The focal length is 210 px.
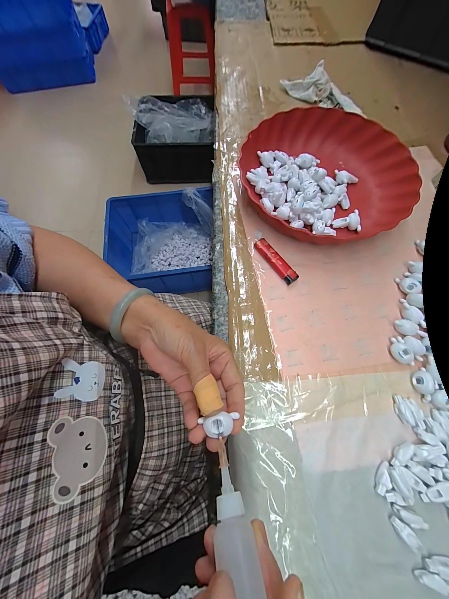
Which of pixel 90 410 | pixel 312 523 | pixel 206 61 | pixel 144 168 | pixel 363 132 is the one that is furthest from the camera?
pixel 206 61

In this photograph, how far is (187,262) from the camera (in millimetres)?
1132

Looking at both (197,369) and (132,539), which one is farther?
(132,539)

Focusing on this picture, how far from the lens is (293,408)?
23.5cm

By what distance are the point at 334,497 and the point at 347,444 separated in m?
0.050

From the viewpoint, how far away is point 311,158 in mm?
341

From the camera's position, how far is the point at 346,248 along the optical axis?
12.21 inches

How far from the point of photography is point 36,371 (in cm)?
14.4

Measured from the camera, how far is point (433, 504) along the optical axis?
20.9cm

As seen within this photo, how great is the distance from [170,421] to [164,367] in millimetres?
126

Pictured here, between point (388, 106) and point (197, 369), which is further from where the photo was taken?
point (388, 106)

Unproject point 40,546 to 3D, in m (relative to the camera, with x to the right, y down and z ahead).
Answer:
(-0.112, 0.151, 0.131)

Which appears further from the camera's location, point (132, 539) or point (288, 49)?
point (288, 49)

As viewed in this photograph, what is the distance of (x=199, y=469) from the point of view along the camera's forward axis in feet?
1.085

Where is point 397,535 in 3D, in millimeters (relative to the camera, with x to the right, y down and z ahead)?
(162, 220, 198)

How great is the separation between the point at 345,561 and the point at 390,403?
0.151m

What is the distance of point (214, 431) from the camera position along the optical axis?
169 mm

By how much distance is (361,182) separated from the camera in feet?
1.176

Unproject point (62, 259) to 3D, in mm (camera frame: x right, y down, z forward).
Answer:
(-194, -47, 259)

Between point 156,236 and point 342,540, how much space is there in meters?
1.182

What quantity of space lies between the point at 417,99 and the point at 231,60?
16.22 inches

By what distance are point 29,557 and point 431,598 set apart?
0.321 m

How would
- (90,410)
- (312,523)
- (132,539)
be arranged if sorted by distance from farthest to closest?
(132,539) > (312,523) > (90,410)
